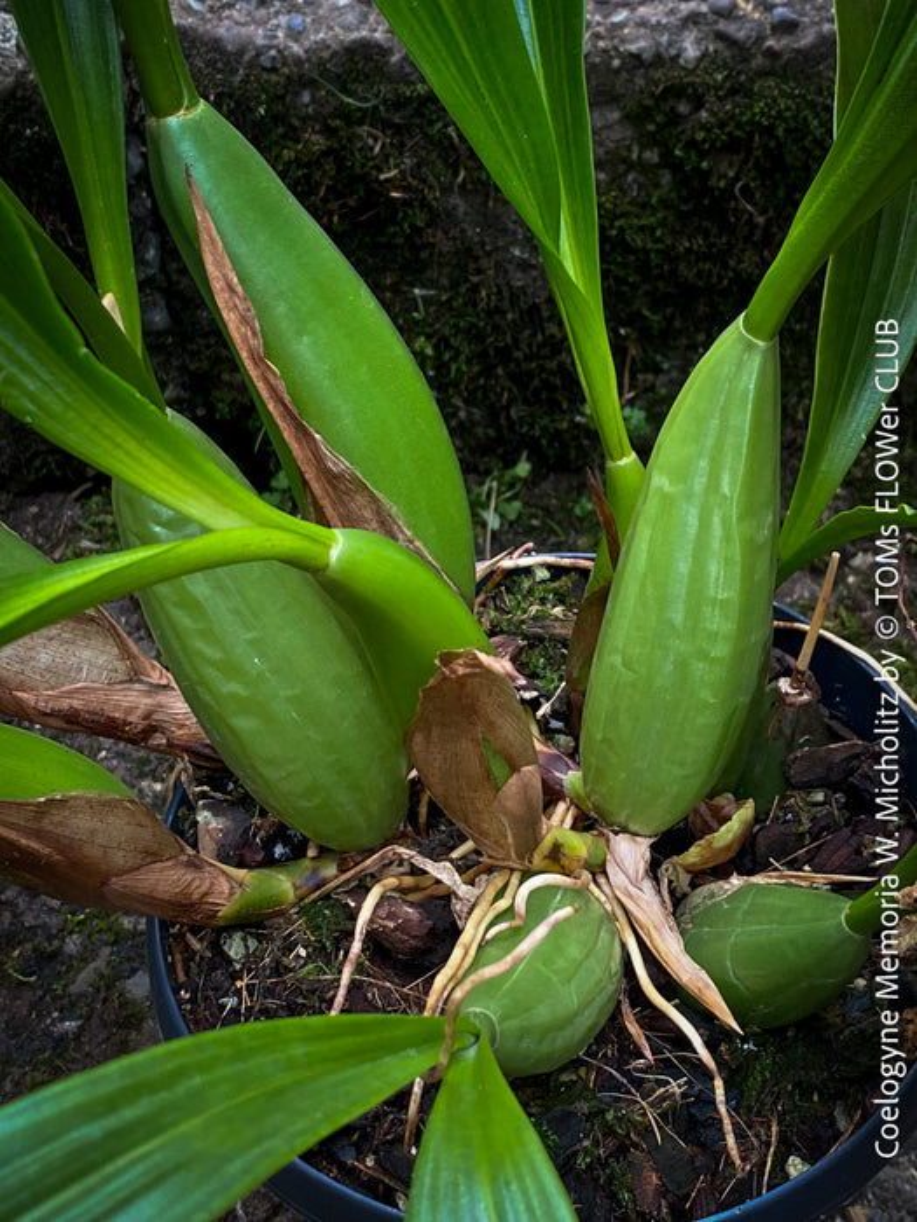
1. Say the depth of the pot rim located at (765, 1207).
30.1 cm
2. Say the depth of the green leaf located at (848, 533).
32.1 cm
3. Say the depth of the elongated green pseudobulb located at (689, 599).
29.8 cm
4. Say the depth of the dried leaf sheath located at (278, 402).
29.6 cm
5. Say the depth of the green pseudobulb located at (772, 947).
30.7 cm
6. Say the depth of the spot at pixel (351, 851).
34.0 cm
